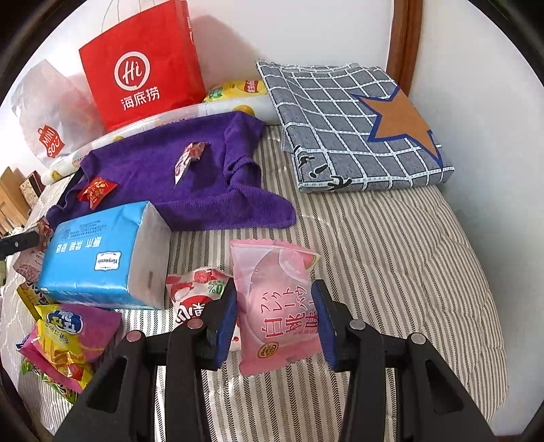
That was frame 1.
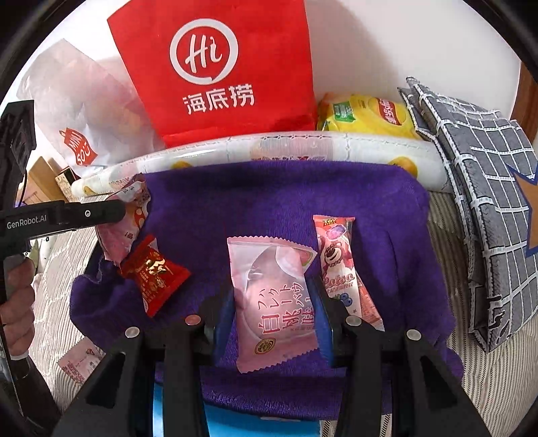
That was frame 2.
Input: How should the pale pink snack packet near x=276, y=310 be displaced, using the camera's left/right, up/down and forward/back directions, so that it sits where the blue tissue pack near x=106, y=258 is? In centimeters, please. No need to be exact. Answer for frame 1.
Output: 13 cm left / 2 cm up / 3 cm forward.
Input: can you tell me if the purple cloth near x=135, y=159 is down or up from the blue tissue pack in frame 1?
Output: Up.
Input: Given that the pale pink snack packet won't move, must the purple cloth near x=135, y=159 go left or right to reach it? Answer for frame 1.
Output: Right.
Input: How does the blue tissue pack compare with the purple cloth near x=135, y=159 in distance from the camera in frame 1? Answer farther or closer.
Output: Closer.
